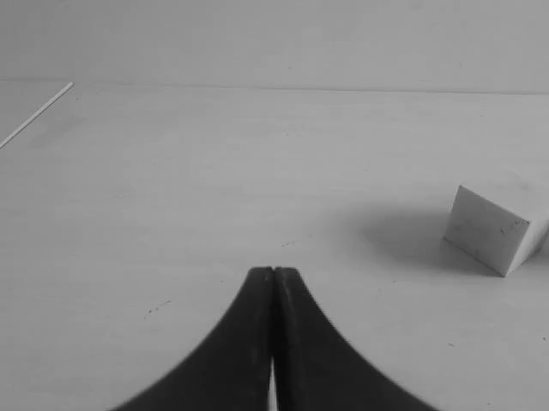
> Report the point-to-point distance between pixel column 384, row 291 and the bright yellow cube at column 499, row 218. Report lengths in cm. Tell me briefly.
I get 10.6 cm.
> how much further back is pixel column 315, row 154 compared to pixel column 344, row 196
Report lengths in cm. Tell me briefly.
My estimate is 6.7 cm.
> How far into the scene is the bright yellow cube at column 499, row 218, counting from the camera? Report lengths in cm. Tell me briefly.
33.4 cm.
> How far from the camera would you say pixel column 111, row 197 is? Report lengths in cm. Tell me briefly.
43.8 cm.
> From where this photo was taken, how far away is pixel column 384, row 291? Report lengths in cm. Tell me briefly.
Depth: 33.8 cm.
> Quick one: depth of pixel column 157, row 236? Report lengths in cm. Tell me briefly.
It's 38.9 cm away.
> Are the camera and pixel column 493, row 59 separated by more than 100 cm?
No.
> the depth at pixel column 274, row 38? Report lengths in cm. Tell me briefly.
Maybe 62.4 cm.
